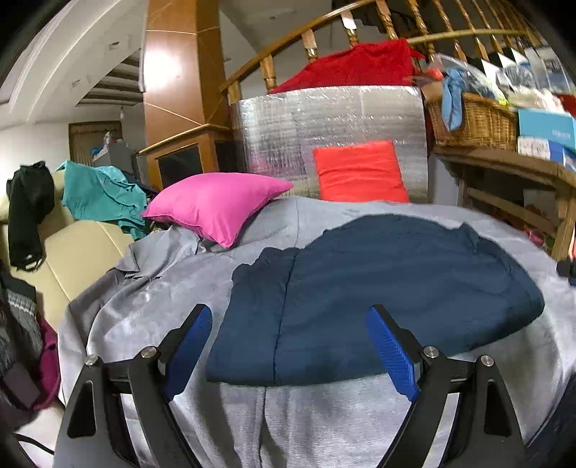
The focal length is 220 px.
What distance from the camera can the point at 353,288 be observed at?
0.233m

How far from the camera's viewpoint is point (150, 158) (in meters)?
0.928

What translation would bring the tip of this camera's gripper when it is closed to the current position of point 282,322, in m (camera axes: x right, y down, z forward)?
(-0.006, 0.044, 0.091)

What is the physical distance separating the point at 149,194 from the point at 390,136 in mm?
1179

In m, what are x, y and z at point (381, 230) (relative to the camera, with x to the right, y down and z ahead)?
(0.149, -0.027, 0.331)

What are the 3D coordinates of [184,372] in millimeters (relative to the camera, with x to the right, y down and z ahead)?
(-42, 51, 73)

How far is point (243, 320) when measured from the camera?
23.2 cm

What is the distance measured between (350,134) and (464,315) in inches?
40.47

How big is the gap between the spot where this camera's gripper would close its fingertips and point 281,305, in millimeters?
114

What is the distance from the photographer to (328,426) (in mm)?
158

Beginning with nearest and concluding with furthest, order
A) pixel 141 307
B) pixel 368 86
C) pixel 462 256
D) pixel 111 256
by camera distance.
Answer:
pixel 462 256 → pixel 141 307 → pixel 111 256 → pixel 368 86

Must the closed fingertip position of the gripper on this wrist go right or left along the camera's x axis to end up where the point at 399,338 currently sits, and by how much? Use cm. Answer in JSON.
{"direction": "right", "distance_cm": 4.7}

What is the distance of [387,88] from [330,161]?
0.512m

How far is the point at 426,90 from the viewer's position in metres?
0.641

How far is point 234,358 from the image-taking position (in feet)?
0.653

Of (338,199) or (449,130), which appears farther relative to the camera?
(338,199)

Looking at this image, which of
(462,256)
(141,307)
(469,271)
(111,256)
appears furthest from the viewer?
(111,256)

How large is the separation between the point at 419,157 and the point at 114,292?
4.417ft

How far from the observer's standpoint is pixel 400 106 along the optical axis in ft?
2.720

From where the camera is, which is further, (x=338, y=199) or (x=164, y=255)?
(x=338, y=199)

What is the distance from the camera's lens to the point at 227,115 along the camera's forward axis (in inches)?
42.04

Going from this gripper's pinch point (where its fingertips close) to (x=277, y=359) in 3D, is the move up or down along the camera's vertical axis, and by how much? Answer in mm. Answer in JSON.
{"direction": "down", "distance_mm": 72}

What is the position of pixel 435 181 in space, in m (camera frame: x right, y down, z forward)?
(0.819, -0.363, 0.989)

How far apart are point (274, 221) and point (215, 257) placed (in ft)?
0.723

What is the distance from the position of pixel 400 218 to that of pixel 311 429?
35.0 centimetres

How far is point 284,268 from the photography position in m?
0.317

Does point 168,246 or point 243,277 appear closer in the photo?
point 243,277
